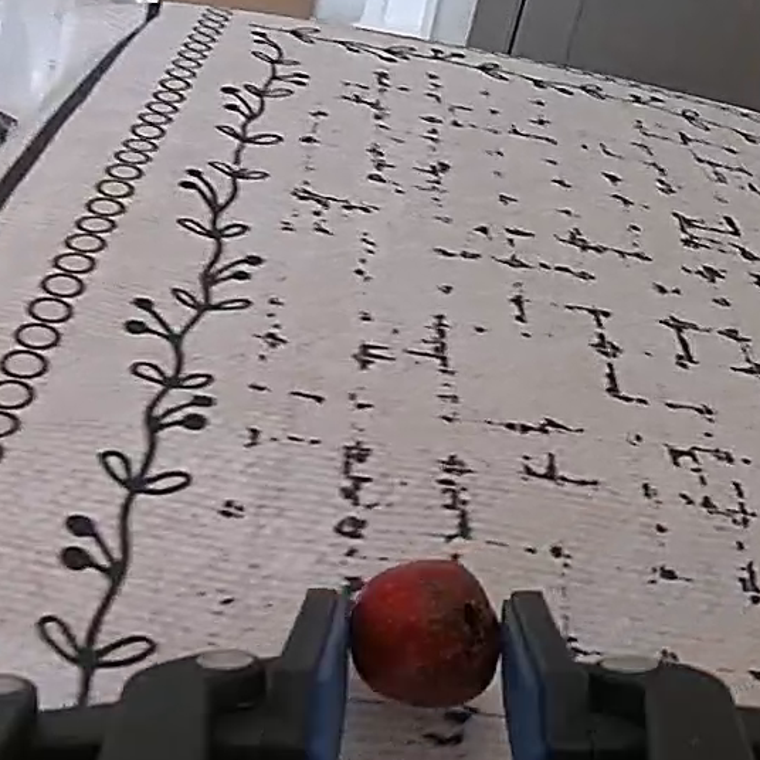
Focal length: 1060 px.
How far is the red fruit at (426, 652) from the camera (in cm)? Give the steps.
Real size: about 2.2 cm
Edge pixels: (419, 561), (431, 708)
Apparent size = sqrt((431 - 419)^2 + (708 - 561)^2) = 147 px
Distance from the camera = focal length * real size / apparent size = 1060 * 2.2 / 147 = 15.9 cm
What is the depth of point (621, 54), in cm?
165.9
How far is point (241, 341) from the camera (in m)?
0.25
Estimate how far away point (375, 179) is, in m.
0.34
